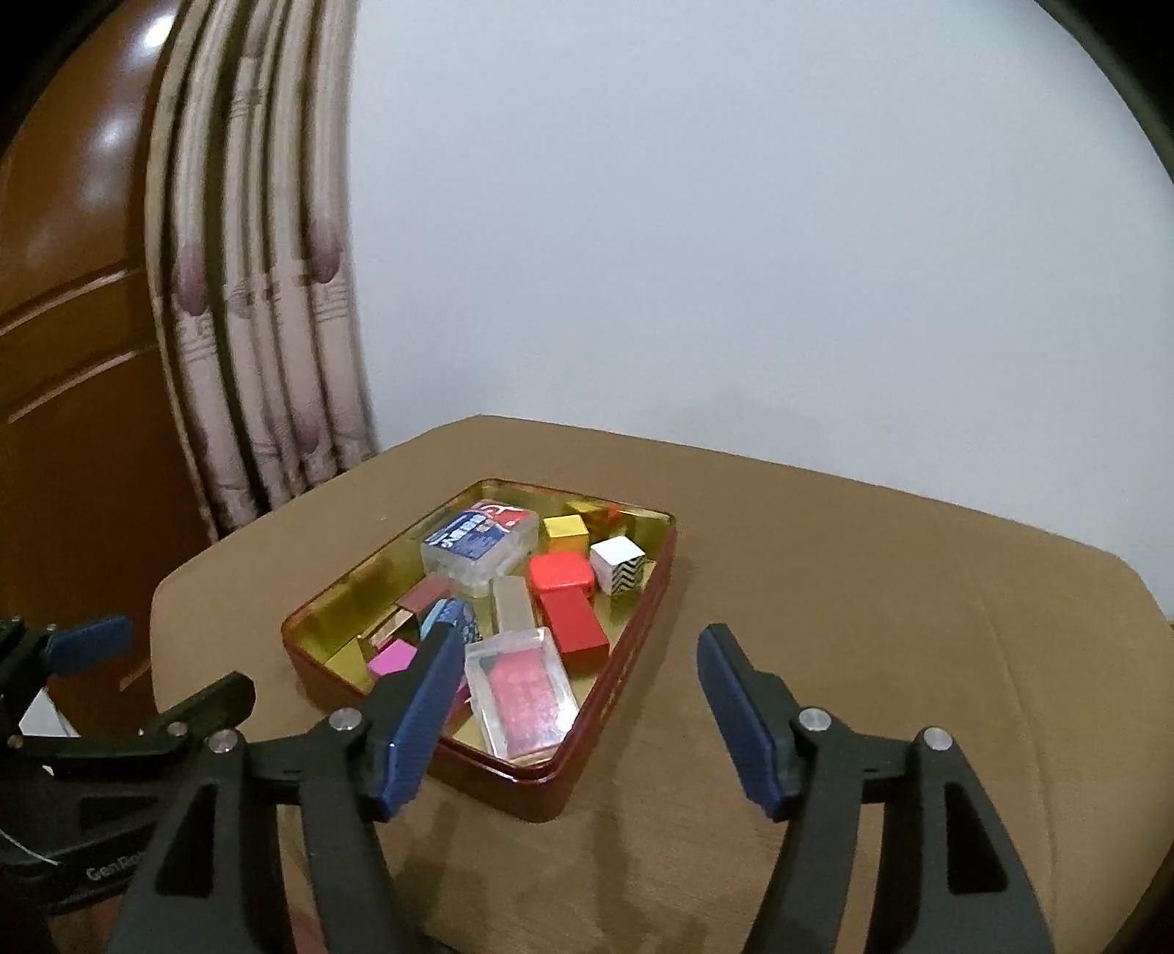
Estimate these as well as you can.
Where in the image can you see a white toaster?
No white toaster in view, so I can't say.
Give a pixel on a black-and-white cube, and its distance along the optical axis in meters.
<619, 564>, 0.324m
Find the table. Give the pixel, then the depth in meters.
<880, 602>, 0.314m
